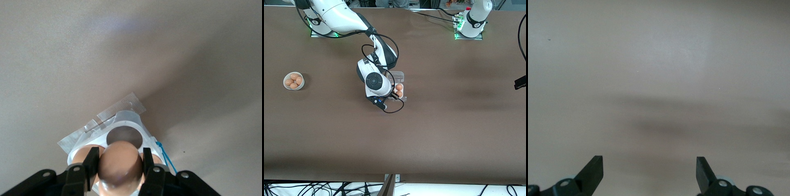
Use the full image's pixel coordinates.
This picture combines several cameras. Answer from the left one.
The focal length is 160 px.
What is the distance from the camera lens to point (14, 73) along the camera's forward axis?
18.5 cm

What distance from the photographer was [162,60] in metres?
0.180

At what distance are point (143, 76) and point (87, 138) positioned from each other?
98 mm

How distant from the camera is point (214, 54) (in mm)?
178

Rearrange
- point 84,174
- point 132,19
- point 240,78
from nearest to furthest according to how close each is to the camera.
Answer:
point 84,174
point 132,19
point 240,78

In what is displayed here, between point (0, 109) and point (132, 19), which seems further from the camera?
point (0, 109)

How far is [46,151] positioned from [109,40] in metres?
0.178

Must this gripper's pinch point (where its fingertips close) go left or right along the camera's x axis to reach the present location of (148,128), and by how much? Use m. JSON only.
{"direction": "right", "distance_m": 0.033}

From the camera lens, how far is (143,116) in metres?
0.206

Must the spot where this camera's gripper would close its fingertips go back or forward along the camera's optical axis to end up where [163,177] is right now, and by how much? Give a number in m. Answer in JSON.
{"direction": "back", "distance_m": 0.057}

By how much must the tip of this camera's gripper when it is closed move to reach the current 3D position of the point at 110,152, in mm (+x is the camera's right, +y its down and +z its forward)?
(-8, -11, -19)

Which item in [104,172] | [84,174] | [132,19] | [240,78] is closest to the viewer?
[84,174]

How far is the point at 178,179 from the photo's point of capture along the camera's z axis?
0.104m

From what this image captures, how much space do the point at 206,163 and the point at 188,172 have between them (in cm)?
15.3

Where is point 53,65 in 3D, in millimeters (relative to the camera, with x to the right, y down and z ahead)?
(-90, -38, 182)

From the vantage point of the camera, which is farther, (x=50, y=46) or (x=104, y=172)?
(x=50, y=46)

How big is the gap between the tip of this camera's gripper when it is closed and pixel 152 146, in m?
0.035

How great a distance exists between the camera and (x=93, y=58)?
0.179 m

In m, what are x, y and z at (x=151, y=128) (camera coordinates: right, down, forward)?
(0.026, 0.040, 0.213)

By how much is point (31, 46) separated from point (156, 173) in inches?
7.14

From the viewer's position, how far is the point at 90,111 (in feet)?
0.667

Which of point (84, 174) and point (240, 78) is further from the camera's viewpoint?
point (240, 78)

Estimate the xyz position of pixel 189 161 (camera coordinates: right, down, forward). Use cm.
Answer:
(8.6, 9.4, 23.4)

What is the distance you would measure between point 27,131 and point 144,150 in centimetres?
16.6

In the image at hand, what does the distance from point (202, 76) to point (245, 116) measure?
8.6 cm

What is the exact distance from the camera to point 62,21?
16.5 cm

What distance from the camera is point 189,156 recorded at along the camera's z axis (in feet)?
0.755
